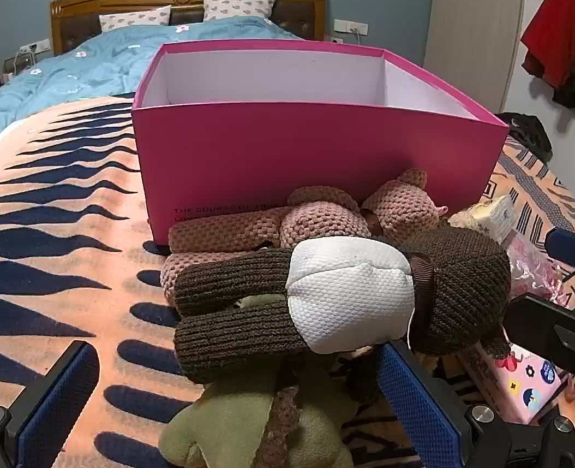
Question: Say which is more distant from the camera: the open pink box @ [318, 151] or the green plush @ [258, 441].
(A) the open pink box (B) the green plush
Answer: (A) the open pink box

Question: What depth would a depth sensor at the camera report for the white belly @ [345, 293]?
(A) 51 mm (B) 236 mm (C) 110 mm (D) 24 mm
Answer: (C) 110 mm

Question: distance from camera to the spot at pixel [82, 351]?
(A) 124 mm (B) 176 mm (C) 62 mm (D) 88 mm
Answer: (D) 88 mm

Question: Assess if the spot at pixel [274, 270] is at a larger distance from the camera than the pink knitted toy @ [291, 222].
(A) No (B) Yes
Answer: (A) No

Question: If you measured from the camera, would the orange patterned blanket @ [29, 244] or the spot at pixel [7, 45] be closer?
(A) the orange patterned blanket @ [29, 244] (B) the spot at pixel [7, 45]
Answer: (A) the orange patterned blanket @ [29, 244]

Question: Could you check which is nearer to the camera, the spot at pixel [285, 97] or the spot at pixel [365, 300]?
(A) the spot at pixel [285, 97] (B) the spot at pixel [365, 300]
Answer: (B) the spot at pixel [365, 300]

Question: What's the z-distance of the spot at pixel [278, 238] from the camera?
(A) 201 mm (B) 42 mm (C) 91 mm
Answer: (A) 201 mm

Question: At what distance from the camera does the spot at pixel [408, 214] appear?
(A) 785 mm (B) 508 mm (C) 213 mm (D) 329 mm
Answer: (C) 213 mm

